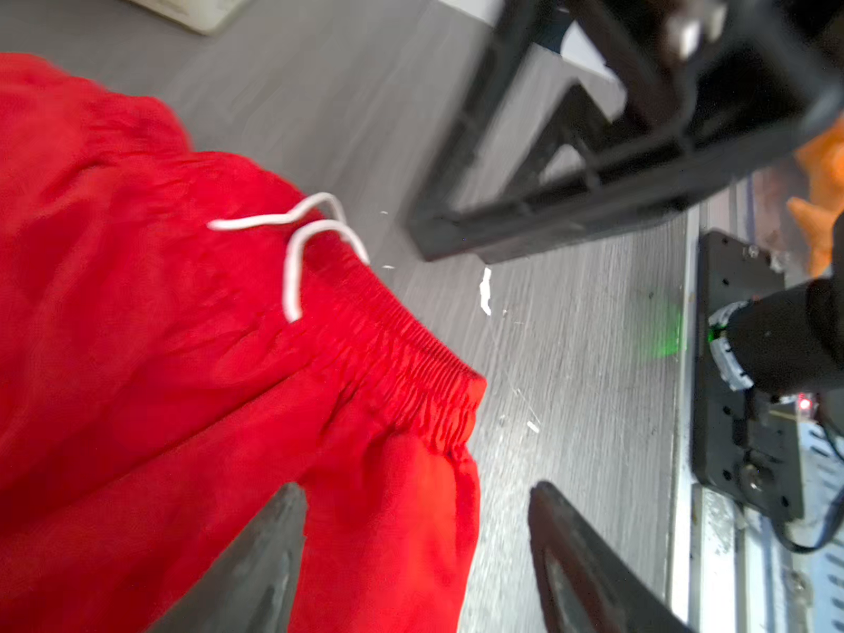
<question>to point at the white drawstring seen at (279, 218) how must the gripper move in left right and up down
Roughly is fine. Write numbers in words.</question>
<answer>Left seventy-one millimetres, up forty millimetres</answer>
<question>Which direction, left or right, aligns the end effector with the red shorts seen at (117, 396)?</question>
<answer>Left</answer>
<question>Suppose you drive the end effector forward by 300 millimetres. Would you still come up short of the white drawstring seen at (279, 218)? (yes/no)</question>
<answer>No</answer>
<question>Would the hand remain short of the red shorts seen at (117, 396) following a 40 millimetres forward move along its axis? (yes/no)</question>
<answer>Yes</answer>
